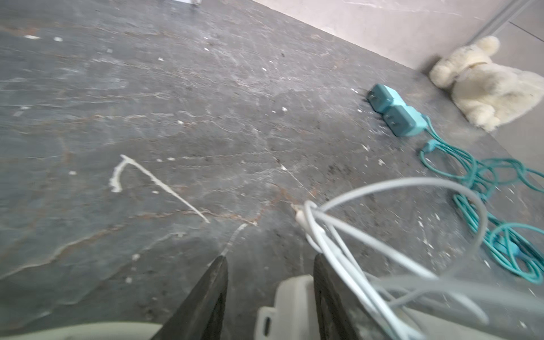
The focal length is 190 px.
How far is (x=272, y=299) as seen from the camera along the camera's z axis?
0.364ft

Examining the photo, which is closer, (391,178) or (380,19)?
(391,178)

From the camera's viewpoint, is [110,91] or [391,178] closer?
[110,91]

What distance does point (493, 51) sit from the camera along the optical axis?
1.729ft

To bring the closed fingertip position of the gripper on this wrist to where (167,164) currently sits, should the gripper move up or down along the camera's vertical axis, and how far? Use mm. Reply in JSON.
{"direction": "up", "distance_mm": 48}

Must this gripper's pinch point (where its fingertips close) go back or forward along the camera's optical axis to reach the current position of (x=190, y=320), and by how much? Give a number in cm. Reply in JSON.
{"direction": "back", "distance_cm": 3.3}

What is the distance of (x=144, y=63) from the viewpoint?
17.6cm

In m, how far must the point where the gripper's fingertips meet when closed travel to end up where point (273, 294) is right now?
0.030

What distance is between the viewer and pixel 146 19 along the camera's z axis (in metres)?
0.214

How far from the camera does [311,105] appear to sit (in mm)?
245

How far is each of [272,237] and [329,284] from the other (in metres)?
0.063

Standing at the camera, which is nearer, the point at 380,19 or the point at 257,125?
the point at 257,125

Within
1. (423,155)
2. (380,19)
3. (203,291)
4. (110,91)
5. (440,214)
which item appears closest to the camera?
(203,291)

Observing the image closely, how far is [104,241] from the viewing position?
9.8 cm

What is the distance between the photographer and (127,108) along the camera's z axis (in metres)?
0.144

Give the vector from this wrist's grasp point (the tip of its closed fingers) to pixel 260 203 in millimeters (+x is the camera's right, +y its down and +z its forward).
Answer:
(-8, -21, 48)

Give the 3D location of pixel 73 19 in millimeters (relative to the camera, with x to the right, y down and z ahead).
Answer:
(-182, -120, 173)

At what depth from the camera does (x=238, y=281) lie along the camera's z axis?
0.110 metres

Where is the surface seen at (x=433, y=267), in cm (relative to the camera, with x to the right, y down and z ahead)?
(14.6, 9.1, 17.1)

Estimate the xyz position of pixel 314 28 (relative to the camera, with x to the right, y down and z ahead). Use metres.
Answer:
(0.093, -0.275, 0.424)

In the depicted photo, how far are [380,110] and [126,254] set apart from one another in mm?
340

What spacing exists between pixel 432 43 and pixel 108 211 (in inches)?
31.74

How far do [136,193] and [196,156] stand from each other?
0.043 meters

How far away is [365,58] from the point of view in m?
0.450

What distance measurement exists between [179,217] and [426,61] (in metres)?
0.802

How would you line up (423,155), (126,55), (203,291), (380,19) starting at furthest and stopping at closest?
(380,19) → (423,155) → (126,55) → (203,291)

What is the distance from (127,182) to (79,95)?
77mm
